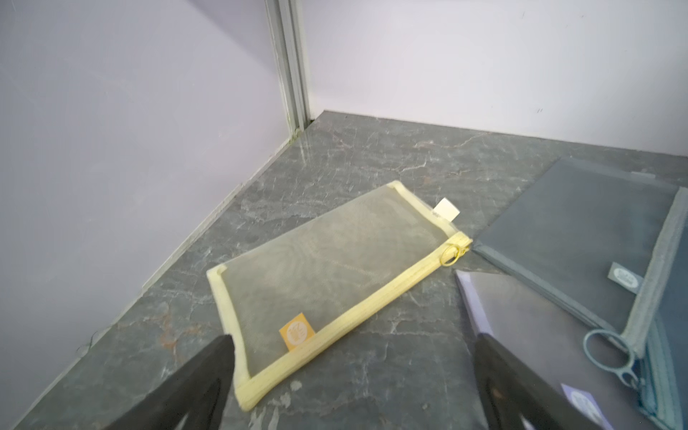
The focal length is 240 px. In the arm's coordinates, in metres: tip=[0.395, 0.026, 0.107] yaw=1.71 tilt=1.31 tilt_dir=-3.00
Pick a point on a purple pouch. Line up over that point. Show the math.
Purple pouch: pixel (539, 327)
Going straight down, the gripper lands at: (350, 408)
Gap right in the picture ≈ 0.142 m
Gap up in the picture ≈ 0.044 m
Picture right, in the arm's axes = (cos(yaw), sin(yaw)) = (cos(1.71), sin(1.71)) = (-0.139, 0.990)
Picture up, in the arm's axes = (-sin(yaw), cos(yaw)) = (-0.990, -0.139)
Move = gap right × picture right + gap up × picture up = 0.142 × (-0.139, 0.990) + 0.044 × (-0.990, -0.139) = (-0.063, 0.134) m
Goal = tip + move = (0.395, 0.026) + (-0.063, 0.134) = (0.332, 0.160) m
Length of the move = √((-0.063)² + 0.134²) = 0.148 m
Lined up already (within 0.02 m)? 0.148 ≥ 0.02, so no
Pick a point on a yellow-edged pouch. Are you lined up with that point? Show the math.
Yellow-edged pouch: pixel (335, 268)
Going straight down, the gripper lands at: (350, 408)
Gap right in the picture ≈ -0.013 m
Gap up in the picture ≈ 0.097 m
Picture right, in the arm's axes = (cos(yaw), sin(yaw)) = (cos(1.71), sin(1.71)) = (-0.139, 0.990)
Picture up, in the arm's axes = (-sin(yaw), cos(yaw)) = (-0.990, -0.139)
Move = gap right × picture right + gap up × picture up = -0.013 × (-0.139, 0.990) + 0.097 × (-0.990, -0.139) = (-0.094, -0.026) m
Goal = tip + move = (0.395, 0.026) + (-0.094, -0.026) = (0.301, 0.000) m
Length of the move = √((-0.094)² + (-0.026)²) = 0.098 m
Lined up (within 0.02 m)? 0.098 ≥ 0.02, so no
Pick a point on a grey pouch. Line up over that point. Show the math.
Grey pouch: pixel (581, 238)
Going straight down, the gripper lands at: (350, 408)
Gap right in the picture ≈ 0.228 m
Gap up in the picture ≈ 0.123 m
Picture right, in the arm's axes = (cos(yaw), sin(yaw)) = (cos(1.71), sin(1.71)) = (-0.139, 0.990)
Picture up, in the arm's axes = (-sin(yaw), cos(yaw)) = (-0.990, -0.139)
Move = gap right × picture right + gap up × picture up = 0.228 × (-0.139, 0.990) + 0.123 × (-0.990, -0.139) = (-0.153, 0.209) m
Goal = tip + move = (0.395, 0.026) + (-0.153, 0.209) = (0.242, 0.235) m
Length of the move = √((-0.153)² + 0.209²) = 0.259 m
Lined up already (within 0.02 m)? 0.259 ≥ 0.02, so no
